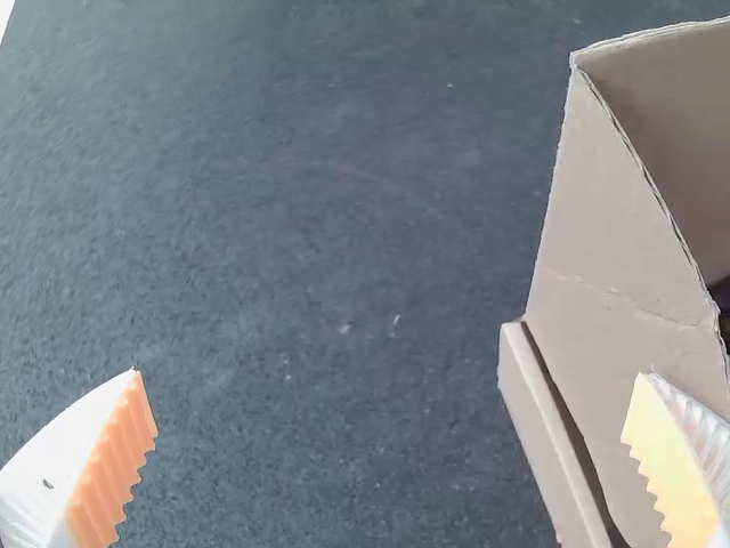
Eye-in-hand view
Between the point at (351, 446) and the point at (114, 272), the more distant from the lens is the point at (114, 272).
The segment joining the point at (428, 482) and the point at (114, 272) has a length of 216 millimetres.
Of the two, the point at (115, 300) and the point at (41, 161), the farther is the point at (41, 161).
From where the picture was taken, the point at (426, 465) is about 274 millimetres away.
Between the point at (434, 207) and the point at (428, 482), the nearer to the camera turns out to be the point at (428, 482).
